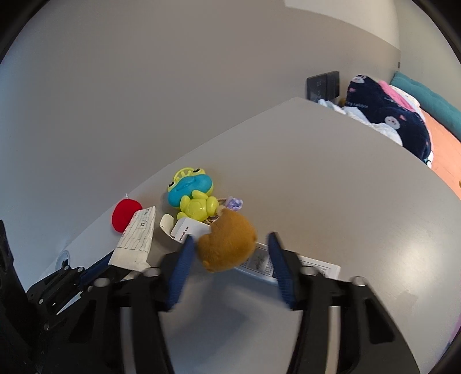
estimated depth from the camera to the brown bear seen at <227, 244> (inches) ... 4
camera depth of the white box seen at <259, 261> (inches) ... 5
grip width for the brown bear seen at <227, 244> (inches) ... 1
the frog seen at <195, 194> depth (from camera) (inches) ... 7
